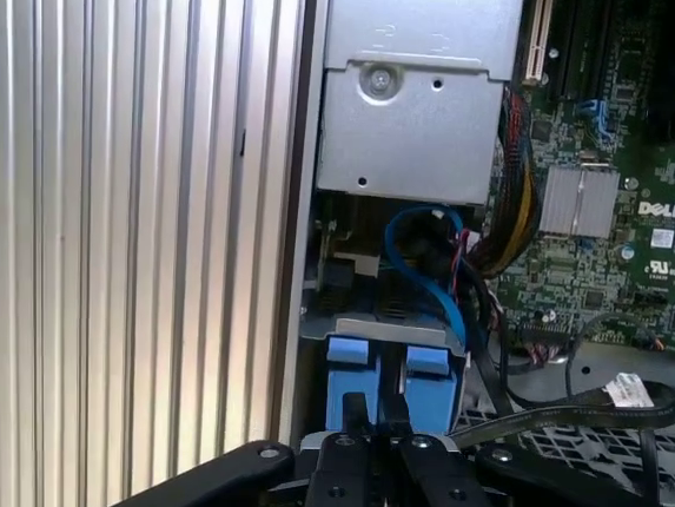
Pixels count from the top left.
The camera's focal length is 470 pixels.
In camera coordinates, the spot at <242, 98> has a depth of 13.5in.
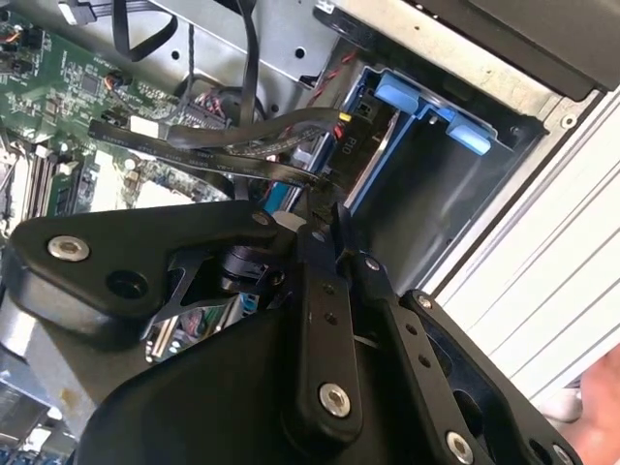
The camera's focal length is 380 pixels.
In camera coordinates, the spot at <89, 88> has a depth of 11.2in.
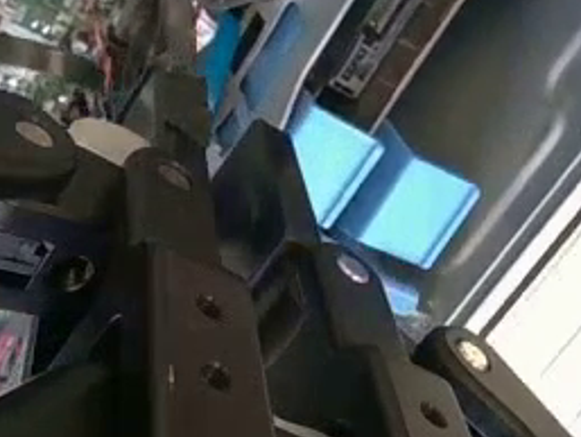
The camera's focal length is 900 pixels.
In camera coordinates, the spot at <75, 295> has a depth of 4.3in.
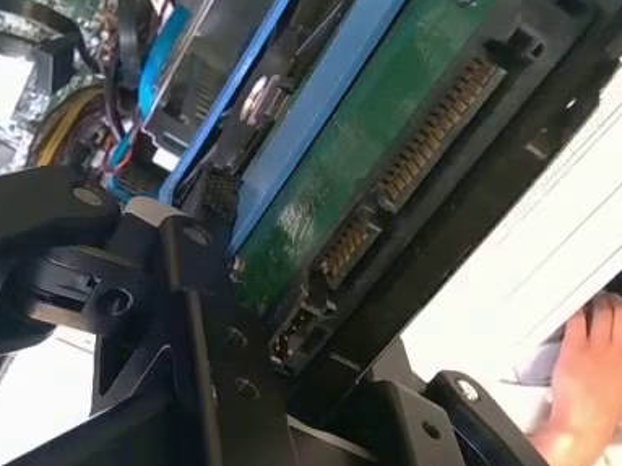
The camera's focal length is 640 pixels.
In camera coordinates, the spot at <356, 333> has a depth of 4.1in.
